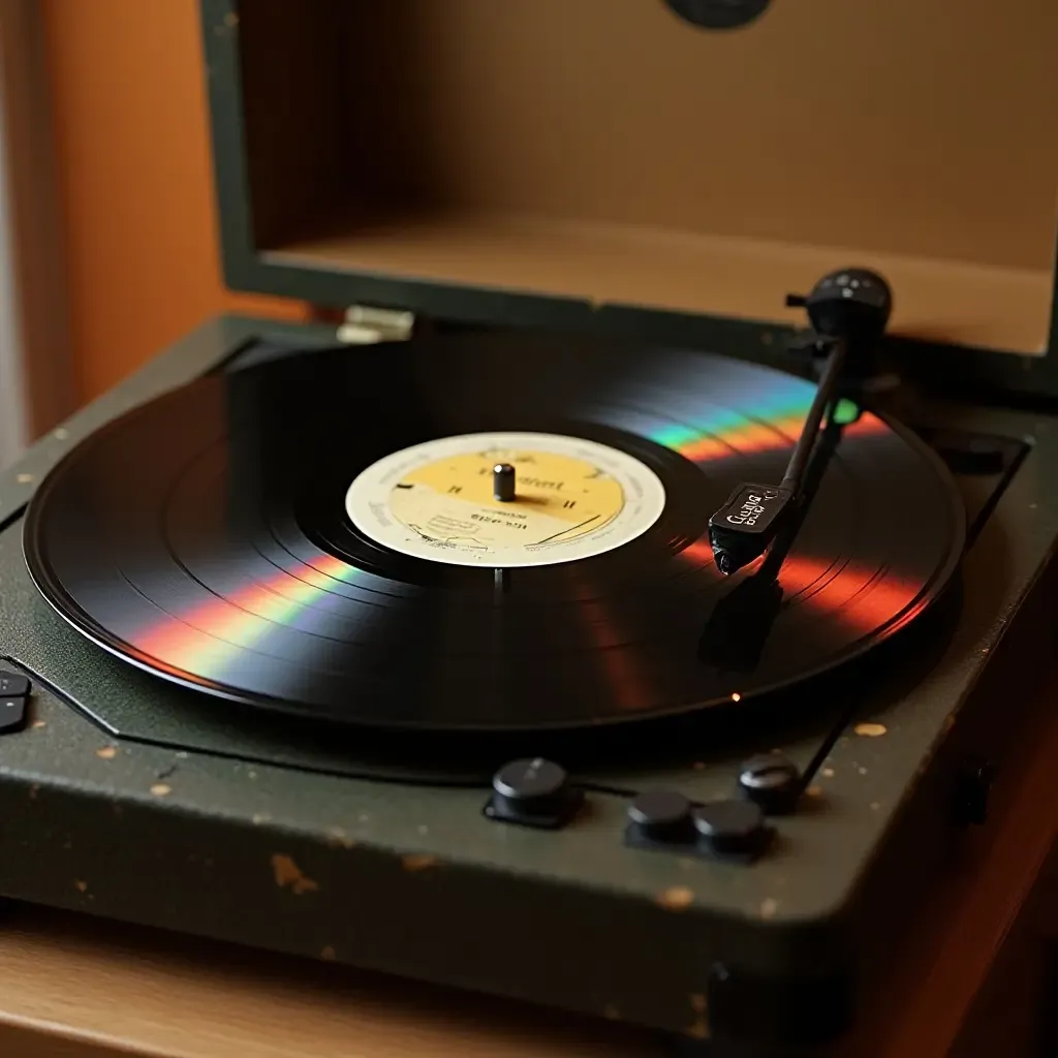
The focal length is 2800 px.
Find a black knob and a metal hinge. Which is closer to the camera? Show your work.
Black knob: at (533, 794), depth ≈ 73.5 cm
Metal hinge: at (375, 324), depth ≈ 105.6 cm
Comparison: 73.5 < 105.6
Closer to the camera: black knob
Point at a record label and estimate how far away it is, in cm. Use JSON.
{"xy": [518, 528], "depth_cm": 87.6}
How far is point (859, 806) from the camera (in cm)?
74.5
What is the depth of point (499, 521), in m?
0.881
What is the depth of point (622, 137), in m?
1.080
